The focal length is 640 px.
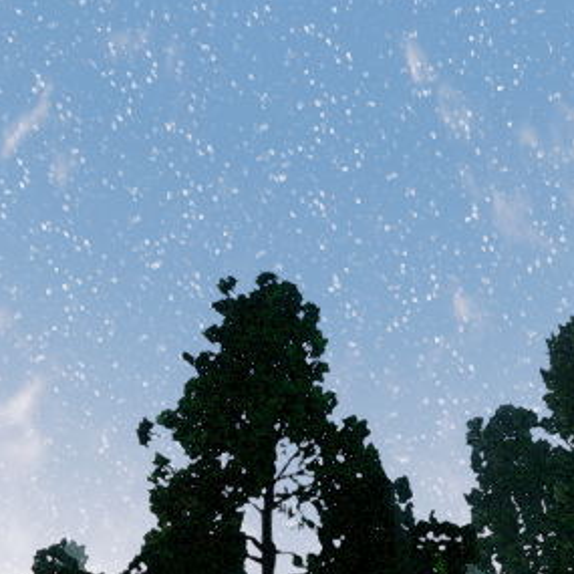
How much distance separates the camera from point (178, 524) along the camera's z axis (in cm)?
5659

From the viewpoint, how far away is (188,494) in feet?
143

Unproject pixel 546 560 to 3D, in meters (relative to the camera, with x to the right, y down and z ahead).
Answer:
(31.17, 32.55, 73.26)

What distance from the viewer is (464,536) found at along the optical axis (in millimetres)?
46332

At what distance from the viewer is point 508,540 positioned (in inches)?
2960

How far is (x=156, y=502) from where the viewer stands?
48855 millimetres

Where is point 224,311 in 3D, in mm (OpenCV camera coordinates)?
(-6345, 2728, 66238)

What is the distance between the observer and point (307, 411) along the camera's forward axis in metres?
49.9

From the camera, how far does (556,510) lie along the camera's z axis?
72769 millimetres

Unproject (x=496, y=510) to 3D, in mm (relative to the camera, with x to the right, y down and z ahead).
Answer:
(25617, 27159, 75748)

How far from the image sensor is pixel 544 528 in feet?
235

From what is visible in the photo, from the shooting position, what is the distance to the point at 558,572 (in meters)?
62.0
